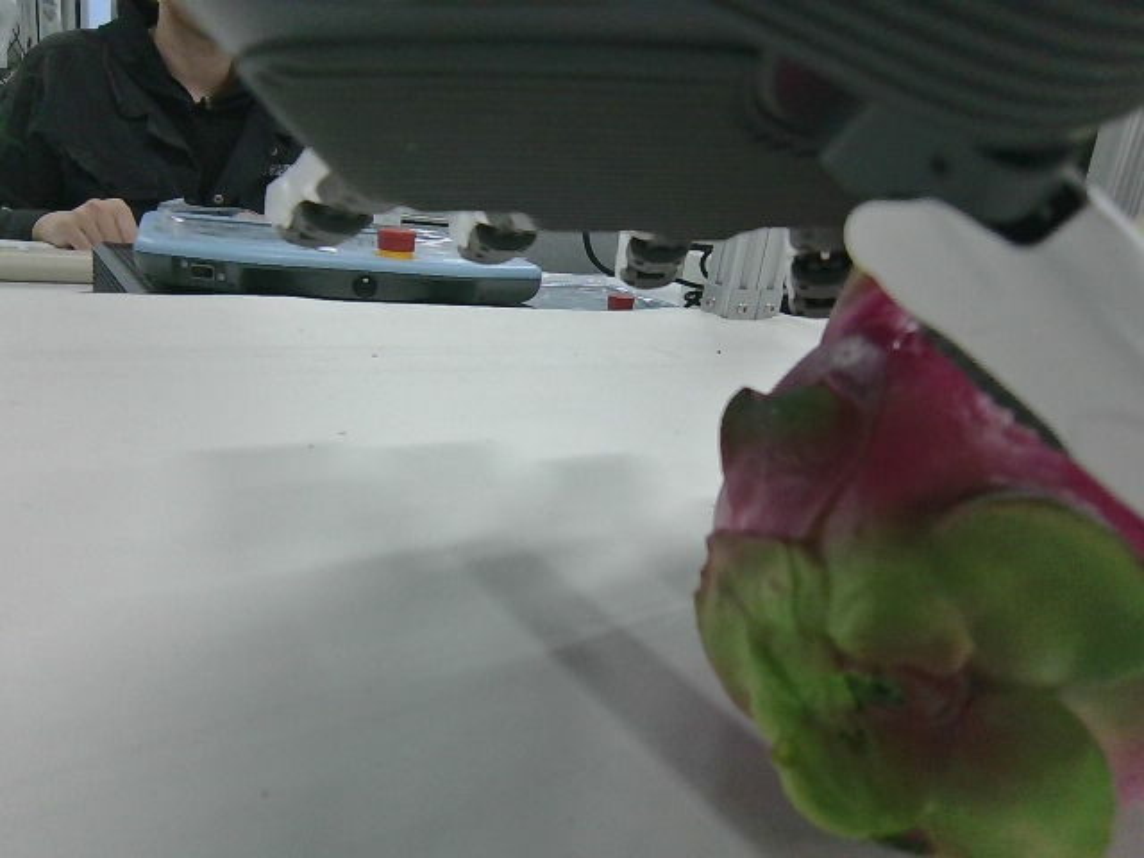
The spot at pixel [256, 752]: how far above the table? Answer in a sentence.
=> It's 0.0 centimetres up.
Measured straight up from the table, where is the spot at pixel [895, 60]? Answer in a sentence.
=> It's 12.1 centimetres up.
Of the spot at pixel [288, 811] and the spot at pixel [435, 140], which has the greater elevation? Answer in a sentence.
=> It's the spot at pixel [435, 140].
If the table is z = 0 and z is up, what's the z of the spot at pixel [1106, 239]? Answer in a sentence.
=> It's 11.0 centimetres up.
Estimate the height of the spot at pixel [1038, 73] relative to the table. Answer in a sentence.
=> Its height is 12.1 centimetres.
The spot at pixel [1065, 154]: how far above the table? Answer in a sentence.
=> It's 11.6 centimetres up.
